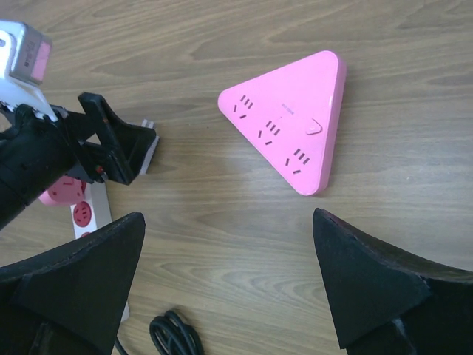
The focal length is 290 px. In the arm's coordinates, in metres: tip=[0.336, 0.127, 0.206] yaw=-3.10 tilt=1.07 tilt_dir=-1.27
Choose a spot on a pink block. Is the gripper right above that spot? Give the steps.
Pink block: at (284, 110)
Going straight down, the gripper lands at: (307, 217)
Gap right in the picture ~ -0.007 m
Gap up in the picture ~ 0.103 m
Picture right, in the arm's axes = (cos(yaw), sin(yaw)) = (cos(-3.10), sin(-3.10)) = (-0.999, -0.042)
Picture up, in the arm's axes = (-sin(yaw), cos(yaw)) = (0.042, -0.999)
Move = gap right * picture right + gap up * picture up = -0.007 * (-0.999, -0.042) + 0.103 * (0.042, -0.999) = (0.011, -0.103) m
Goal = tip + move = (0.336, 0.127) + (0.011, -0.103) = (0.347, 0.024) m
Distance to move = sqrt(0.011**2 + (-0.103)**2) = 0.104 m
Lined up (within 0.02 m)? 0.104 >= 0.02, so no
